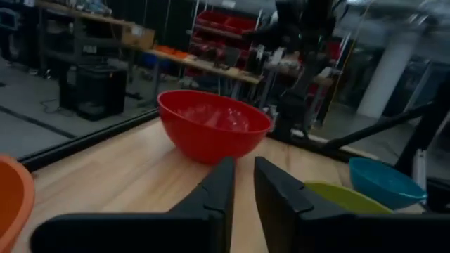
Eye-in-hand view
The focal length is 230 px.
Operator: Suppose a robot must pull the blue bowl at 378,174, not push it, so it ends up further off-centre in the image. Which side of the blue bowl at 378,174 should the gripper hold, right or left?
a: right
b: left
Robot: a
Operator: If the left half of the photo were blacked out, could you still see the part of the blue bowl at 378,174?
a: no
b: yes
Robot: b
